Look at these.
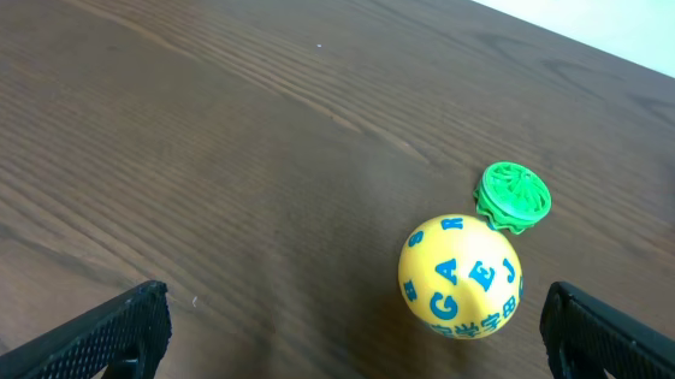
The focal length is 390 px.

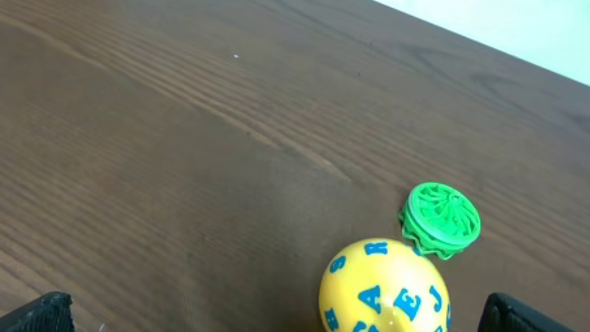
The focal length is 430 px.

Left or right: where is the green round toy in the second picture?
Right

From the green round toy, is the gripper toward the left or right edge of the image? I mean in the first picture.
Left

